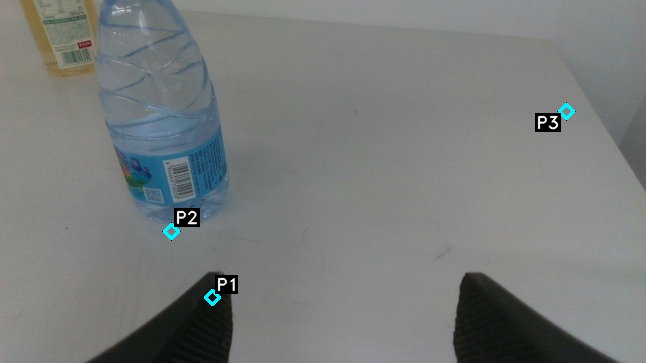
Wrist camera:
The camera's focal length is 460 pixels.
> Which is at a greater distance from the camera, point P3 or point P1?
point P3
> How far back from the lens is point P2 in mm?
~298 mm
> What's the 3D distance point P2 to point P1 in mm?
~209 mm
